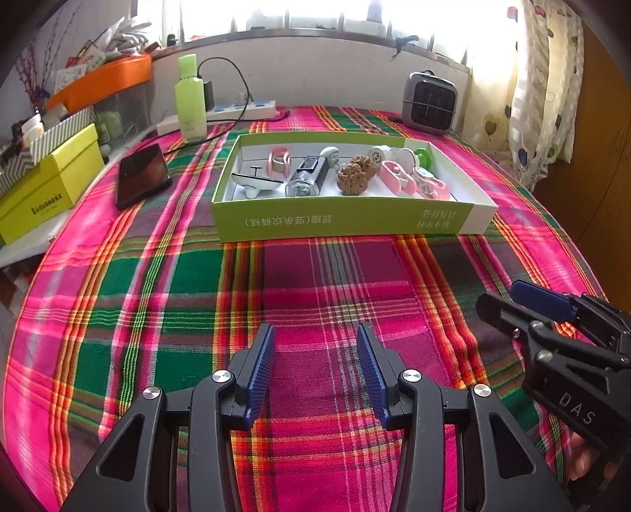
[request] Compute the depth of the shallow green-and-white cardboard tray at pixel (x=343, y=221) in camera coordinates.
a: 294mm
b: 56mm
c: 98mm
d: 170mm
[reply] d
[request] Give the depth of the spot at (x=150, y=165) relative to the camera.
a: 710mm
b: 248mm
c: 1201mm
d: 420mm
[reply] b
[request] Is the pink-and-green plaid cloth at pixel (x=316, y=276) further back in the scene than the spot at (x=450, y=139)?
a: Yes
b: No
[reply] b
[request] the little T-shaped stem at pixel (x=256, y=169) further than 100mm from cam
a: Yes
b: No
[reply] a
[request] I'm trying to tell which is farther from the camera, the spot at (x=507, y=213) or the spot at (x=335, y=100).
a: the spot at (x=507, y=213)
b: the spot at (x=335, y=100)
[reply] b
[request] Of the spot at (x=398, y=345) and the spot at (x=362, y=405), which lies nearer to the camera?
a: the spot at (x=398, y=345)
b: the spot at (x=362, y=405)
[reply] b
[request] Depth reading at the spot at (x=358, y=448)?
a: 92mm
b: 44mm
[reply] a
